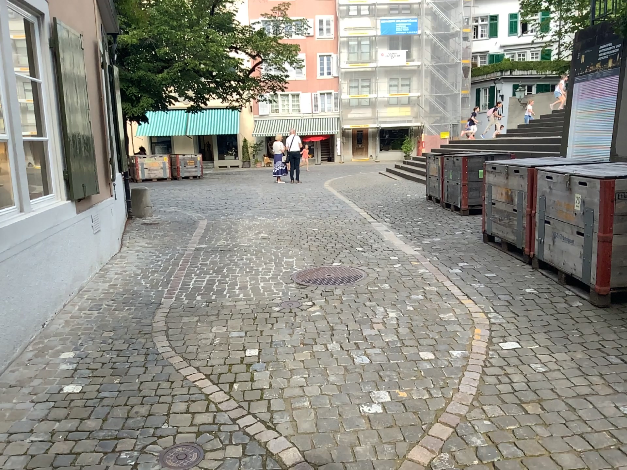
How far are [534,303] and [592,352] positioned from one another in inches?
35.8

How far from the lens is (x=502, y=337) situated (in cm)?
339

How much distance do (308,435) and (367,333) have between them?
4.14 feet

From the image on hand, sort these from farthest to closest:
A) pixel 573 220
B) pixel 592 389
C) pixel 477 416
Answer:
pixel 573 220 > pixel 592 389 > pixel 477 416

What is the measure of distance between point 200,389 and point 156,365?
0.45m

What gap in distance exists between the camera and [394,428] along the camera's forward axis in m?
2.43

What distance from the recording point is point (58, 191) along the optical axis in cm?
436

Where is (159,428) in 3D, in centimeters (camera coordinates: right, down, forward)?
(-71, 92, 248)

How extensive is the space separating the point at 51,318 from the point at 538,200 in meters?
4.16

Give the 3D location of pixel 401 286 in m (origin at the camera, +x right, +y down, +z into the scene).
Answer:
(0.82, 0.45, 4.57)

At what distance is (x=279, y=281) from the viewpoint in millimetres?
4832

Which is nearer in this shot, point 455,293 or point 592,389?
point 592,389

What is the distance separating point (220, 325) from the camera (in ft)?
12.4

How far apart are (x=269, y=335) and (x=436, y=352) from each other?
1121mm

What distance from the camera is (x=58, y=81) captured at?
14.1ft

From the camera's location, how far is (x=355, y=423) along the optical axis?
248 centimetres

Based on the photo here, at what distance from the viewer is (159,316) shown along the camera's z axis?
4.00 meters

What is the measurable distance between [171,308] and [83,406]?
151 centimetres

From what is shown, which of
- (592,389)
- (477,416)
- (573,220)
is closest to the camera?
(477,416)

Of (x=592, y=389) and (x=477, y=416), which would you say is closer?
(x=477, y=416)

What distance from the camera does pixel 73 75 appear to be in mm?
4617

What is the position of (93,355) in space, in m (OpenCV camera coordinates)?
(-1.35, 0.75, 3.27)
